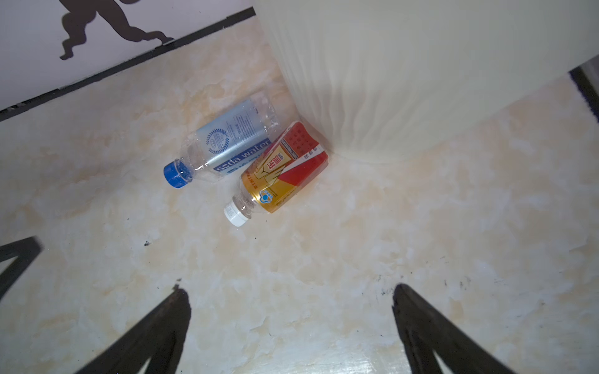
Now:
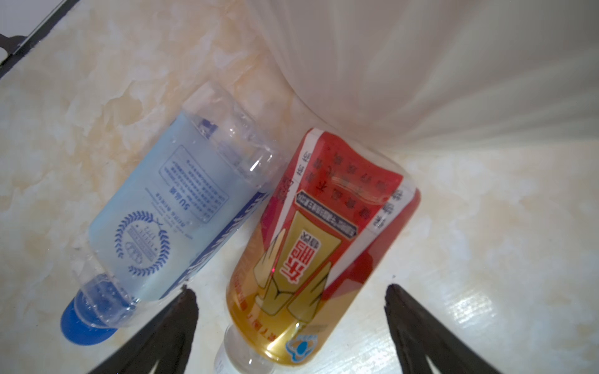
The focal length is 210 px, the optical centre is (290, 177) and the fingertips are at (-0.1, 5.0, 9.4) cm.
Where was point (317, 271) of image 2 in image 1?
[279, 167]
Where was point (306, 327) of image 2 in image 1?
[269, 187]
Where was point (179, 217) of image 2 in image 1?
[235, 135]
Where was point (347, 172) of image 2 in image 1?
[301, 136]
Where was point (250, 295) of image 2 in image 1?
[252, 171]
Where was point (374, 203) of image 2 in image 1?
[306, 149]
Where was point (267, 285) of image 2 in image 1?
[260, 168]
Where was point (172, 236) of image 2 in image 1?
[230, 141]
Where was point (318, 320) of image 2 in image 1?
[274, 187]
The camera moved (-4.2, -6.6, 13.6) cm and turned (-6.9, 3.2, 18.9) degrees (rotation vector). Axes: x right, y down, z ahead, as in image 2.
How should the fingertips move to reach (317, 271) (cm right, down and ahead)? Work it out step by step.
Same point in image 1: (279, 167)
Lens distortion: small
Without the rotation = (279, 167) rotated by (6.9, -3.2, -18.9) degrees = (260, 148)
Disparity in y = 148 - 271 = -123 px
Pixels from centre = 148 - 177 = -29 px
Depth = (focal length * move down - pixels from centre * move ahead) / disparity = (210 * (-6.6) - (-29) * 13.6) / (-123) = (-1386 - (-394.4)) / (-123) = -991.6 / (-123) = 8.1 cm
Right of the camera ~ 1.0 cm
Down from the camera ~ 3.4 cm
From the fingertips = (right, down, depth) - fingertips = (1.0, 3.4, 8.1) - (-0.1, 5.0, 9.4) = (1.1, -1.6, -1.3) cm
Between the fingers? no
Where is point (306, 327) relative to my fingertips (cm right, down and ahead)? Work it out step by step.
Same point in image 1: (269, 187)
Lens distortion: small
Without the rotation = (269, 187) rotated by (6.9, -3.2, -18.9) degrees = (258, 170)
Disparity in y = 170 - 327 = -157 px
Pixels from centre = 170 - 177 = -7 px
Depth = (focal length * move down - pixels from centre * move ahead) / disparity = (210 * (-6.6) - (-7) * 13.6) / (-157) = (-1386 - (-95.2)) / (-157) = -1290.8 / (-157) = 8.2 cm
Right of the camera ~ 0.6 cm
Down from the camera ~ 5.5 cm
From the fingertips = (right, down, depth) - fingertips = (0.6, 5.5, 8.2) - (-0.1, 5.0, 9.4) = (0.7, 0.5, -1.2) cm
Between the fingers? yes
